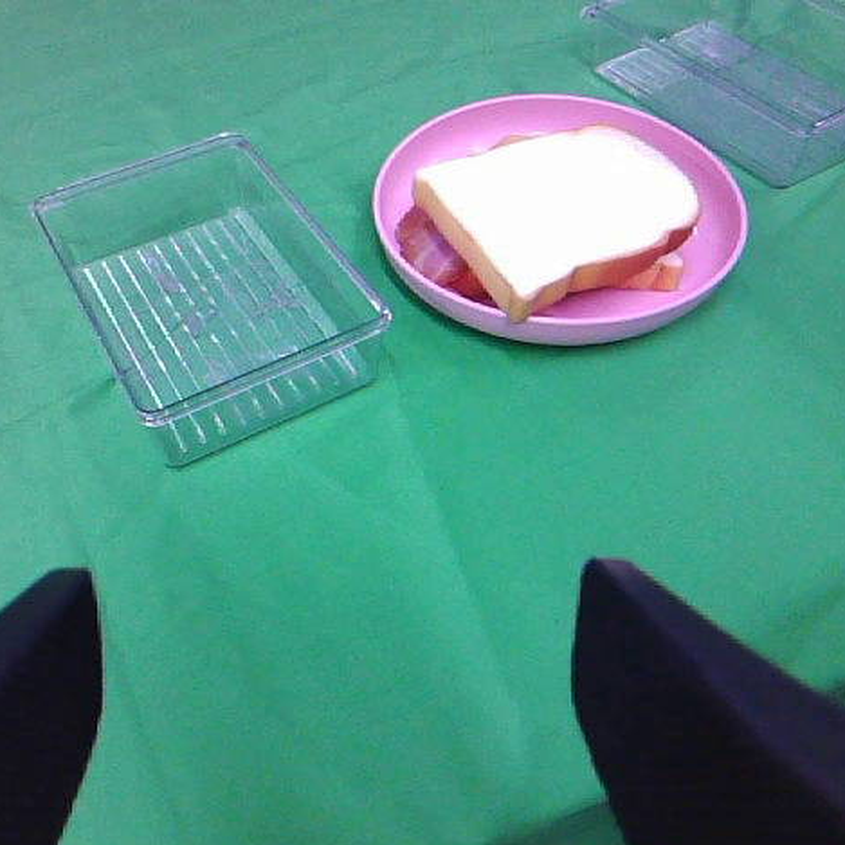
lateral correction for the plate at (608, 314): Right
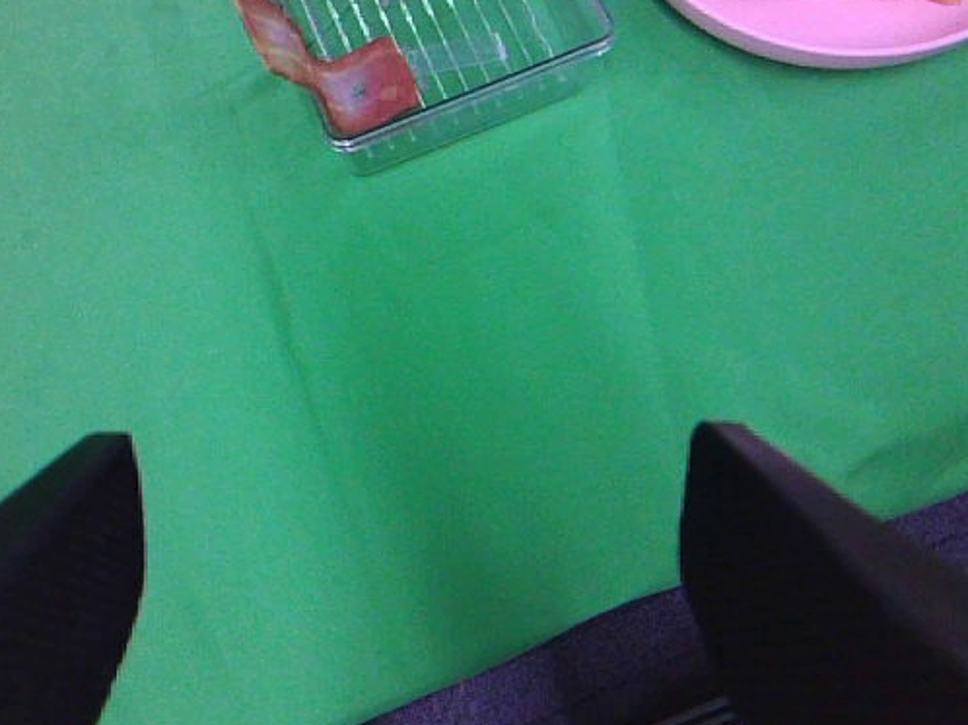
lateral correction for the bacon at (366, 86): Left
